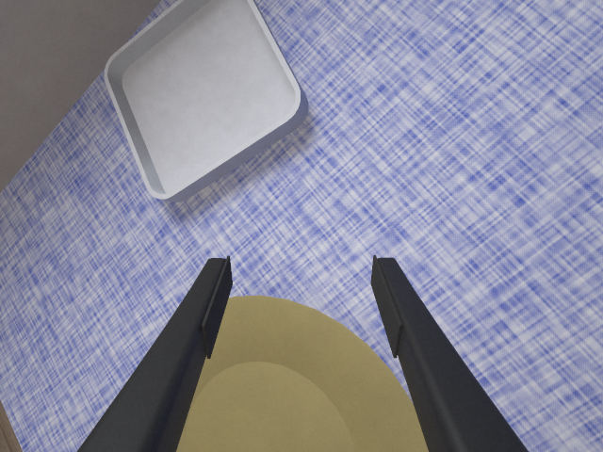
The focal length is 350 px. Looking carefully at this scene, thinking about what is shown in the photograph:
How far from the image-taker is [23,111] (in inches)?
18.18

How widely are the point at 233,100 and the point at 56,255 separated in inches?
10.18

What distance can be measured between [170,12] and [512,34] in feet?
0.953

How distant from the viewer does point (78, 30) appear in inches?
16.82

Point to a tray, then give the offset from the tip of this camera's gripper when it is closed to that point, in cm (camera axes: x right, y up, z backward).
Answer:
(203, 94), offset (-9.3, 14.0, -19.9)

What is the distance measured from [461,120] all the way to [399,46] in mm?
77

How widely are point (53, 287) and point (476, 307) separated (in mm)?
412

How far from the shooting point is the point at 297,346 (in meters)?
0.272

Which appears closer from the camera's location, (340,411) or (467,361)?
(467,361)

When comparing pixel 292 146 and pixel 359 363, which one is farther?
pixel 292 146

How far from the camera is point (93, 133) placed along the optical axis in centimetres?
37.0

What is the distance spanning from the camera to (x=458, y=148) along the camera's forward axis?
25.4cm

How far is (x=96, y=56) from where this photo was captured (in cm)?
46.6

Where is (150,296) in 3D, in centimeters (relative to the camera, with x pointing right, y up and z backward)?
(-14.5, -6.7, -33.3)

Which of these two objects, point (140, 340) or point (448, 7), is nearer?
point (448, 7)

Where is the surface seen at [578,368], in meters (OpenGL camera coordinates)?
(0.178, -0.092, -0.223)

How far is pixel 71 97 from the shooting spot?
1.600 feet

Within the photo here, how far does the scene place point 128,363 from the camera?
33.5 centimetres
